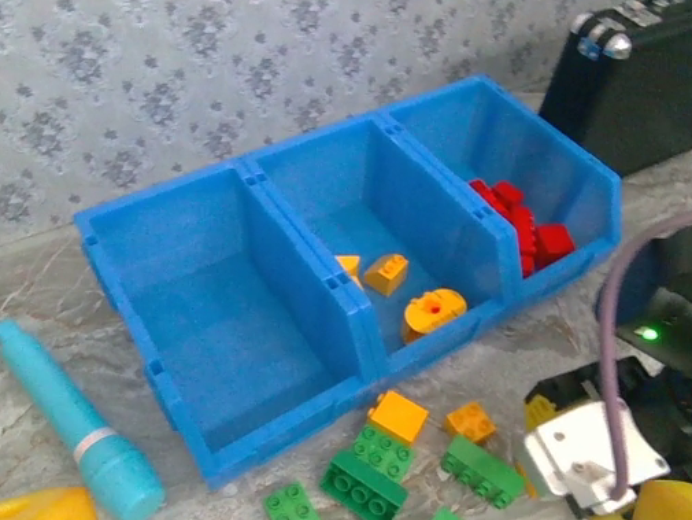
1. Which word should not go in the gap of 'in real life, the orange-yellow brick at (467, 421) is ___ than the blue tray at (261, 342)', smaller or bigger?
bigger
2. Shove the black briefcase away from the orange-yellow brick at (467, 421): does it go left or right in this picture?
right
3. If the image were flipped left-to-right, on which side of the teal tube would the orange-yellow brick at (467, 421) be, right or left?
left
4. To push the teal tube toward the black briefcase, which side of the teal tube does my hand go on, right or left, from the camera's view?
left
